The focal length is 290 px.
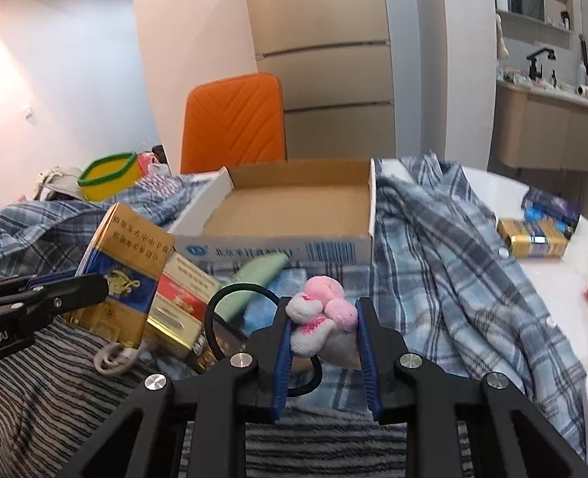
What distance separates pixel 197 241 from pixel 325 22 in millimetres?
952

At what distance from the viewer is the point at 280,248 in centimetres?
29.1

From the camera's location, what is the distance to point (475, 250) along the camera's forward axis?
0.233 metres

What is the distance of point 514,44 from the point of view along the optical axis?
0.985 meters

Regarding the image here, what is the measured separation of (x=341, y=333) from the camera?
107 millimetres

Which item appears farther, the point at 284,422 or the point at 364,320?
the point at 284,422

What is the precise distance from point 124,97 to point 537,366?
12.079ft

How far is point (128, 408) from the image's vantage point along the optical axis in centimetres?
5.7

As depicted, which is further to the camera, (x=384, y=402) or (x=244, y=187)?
(x=244, y=187)

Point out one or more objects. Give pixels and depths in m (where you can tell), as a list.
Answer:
- pink-and-white plush (320, 313): 0.108 m
- box (277, 246)
- striped cloth (325, 454): 0.119 m

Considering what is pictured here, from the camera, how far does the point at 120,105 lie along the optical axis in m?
2.590

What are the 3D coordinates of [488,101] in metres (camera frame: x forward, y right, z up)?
(0.923, 0.818, 0.591)

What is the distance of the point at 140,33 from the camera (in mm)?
1299

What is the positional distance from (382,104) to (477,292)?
972mm

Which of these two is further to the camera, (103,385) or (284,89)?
(284,89)

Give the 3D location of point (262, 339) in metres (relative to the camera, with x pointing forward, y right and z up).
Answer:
(0.092, -0.011, -0.034)

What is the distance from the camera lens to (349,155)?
1134 mm

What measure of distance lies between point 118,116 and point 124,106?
140 mm
